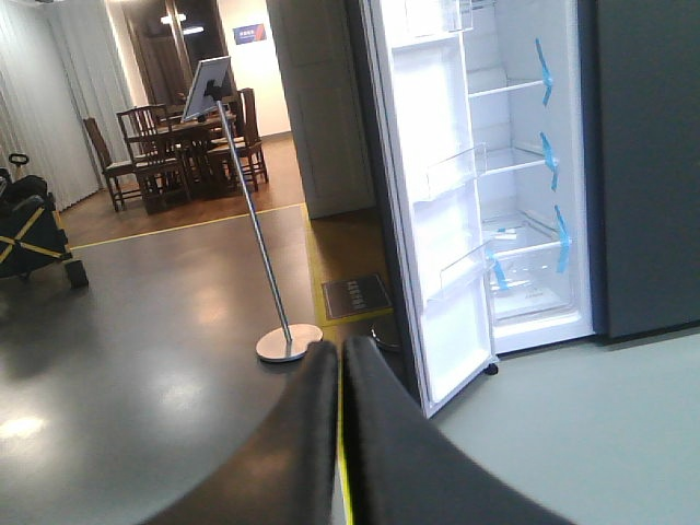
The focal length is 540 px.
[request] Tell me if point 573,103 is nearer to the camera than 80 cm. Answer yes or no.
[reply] no
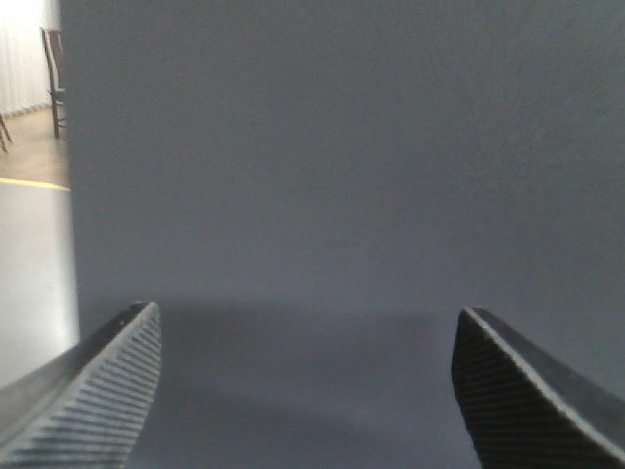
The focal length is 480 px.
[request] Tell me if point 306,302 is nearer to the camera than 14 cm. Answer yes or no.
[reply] no
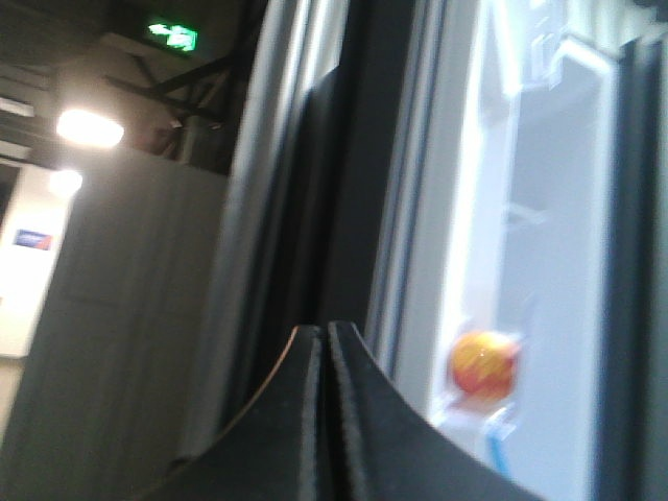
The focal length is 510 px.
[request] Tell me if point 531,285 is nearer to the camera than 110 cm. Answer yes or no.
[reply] yes
